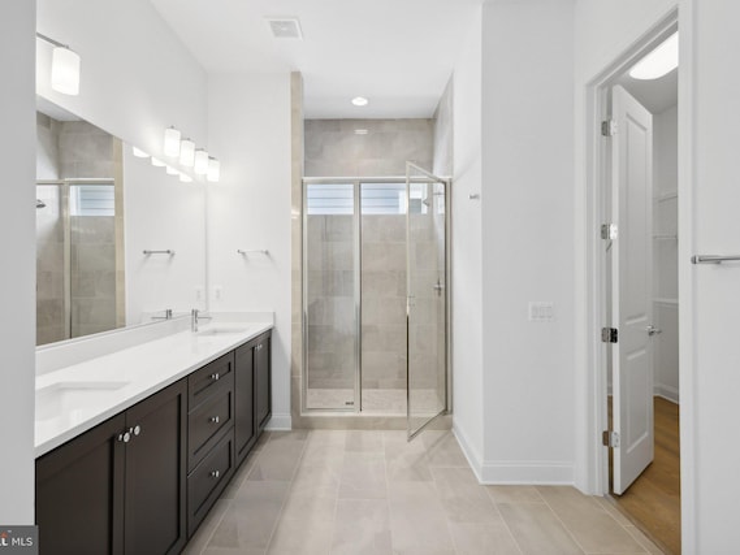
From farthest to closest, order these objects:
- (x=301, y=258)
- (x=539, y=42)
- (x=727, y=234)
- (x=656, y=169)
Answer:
(x=656, y=169) → (x=301, y=258) → (x=539, y=42) → (x=727, y=234)

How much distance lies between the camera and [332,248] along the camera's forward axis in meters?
3.75

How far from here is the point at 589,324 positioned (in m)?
2.48

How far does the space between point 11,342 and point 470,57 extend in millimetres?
3077

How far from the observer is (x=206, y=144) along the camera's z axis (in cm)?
364

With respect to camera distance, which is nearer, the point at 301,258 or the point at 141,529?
the point at 141,529

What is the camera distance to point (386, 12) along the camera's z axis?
2.83 m

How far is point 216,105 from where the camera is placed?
366cm

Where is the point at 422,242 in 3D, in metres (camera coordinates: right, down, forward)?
(0.41, -0.28, 3.47)

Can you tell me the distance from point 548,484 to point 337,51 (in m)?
3.27

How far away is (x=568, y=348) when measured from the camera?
8.67 ft

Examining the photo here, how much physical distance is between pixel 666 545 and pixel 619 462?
0.47 meters

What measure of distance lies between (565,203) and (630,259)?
0.48 metres

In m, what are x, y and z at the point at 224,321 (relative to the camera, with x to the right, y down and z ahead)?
(-1.20, 0.36, 3.61)

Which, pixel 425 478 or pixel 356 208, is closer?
pixel 425 478

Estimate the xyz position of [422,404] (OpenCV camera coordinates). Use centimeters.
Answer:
(41, 100, 347)

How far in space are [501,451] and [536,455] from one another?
207mm

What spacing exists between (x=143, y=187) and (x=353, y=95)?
7.19 feet

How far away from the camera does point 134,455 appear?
150 centimetres

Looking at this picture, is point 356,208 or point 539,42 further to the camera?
point 356,208

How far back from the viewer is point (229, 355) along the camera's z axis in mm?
2553

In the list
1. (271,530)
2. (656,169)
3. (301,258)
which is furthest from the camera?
(656,169)

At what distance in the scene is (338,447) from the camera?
3229 millimetres
